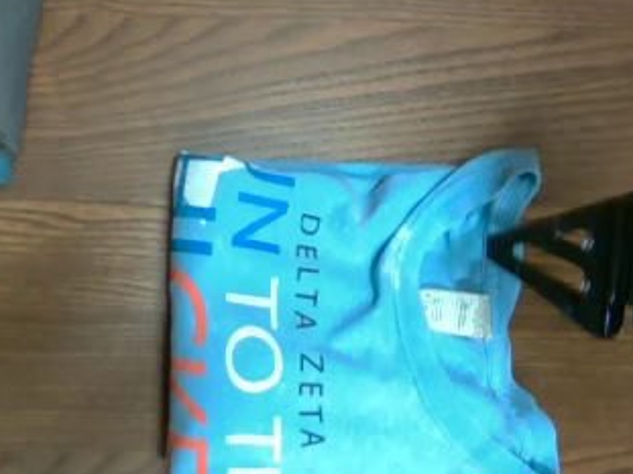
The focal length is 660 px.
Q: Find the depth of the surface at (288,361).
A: 15.3 in
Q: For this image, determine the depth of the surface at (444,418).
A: 16.3 in
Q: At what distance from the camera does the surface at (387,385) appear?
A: 15.9 in
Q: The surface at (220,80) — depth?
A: 17.1 in
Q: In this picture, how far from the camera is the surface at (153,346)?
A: 16.3 in
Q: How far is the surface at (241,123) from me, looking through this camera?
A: 17.2 in
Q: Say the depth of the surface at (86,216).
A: 16.1 in
